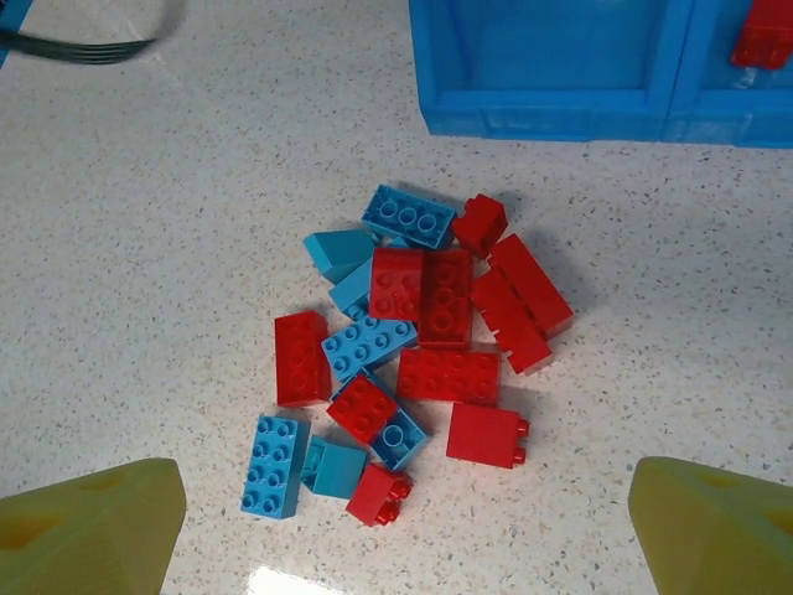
Prompt: Suppose a detector swapped the horizontal pixel positions of the red lego at (486, 434) and the blue two-by-four brick at (281, 439), with x growing rightward. Would the x-value it gives the blue two-by-four brick at (281, 439) be too small or too large?
Response: Too large.

Prompt: Would a coin placed midway between the red lego at (486, 434) and the blue two-by-four brick at (281, 439) be on the right of the blue two-by-four brick at (281, 439) in the photo?
Response: Yes.

